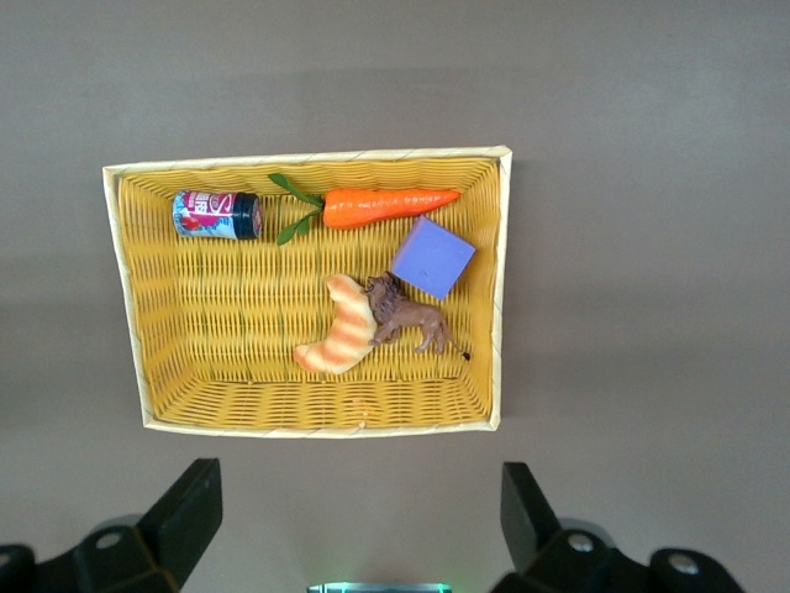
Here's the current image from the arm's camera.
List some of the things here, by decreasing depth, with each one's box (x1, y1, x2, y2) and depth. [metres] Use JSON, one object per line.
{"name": "yellow wicker basket", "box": [104, 146, 511, 437], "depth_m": 0.550}
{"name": "toy croissant", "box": [293, 274, 378, 374], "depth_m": 0.514}
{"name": "brown lion figurine", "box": [364, 272, 469, 360], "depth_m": 0.512}
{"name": "orange carrot", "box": [323, 189, 460, 230], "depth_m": 0.482}
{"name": "small cylindrical container", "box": [173, 190, 263, 240], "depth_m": 0.469}
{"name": "purple block", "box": [391, 216, 475, 300], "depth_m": 0.469}

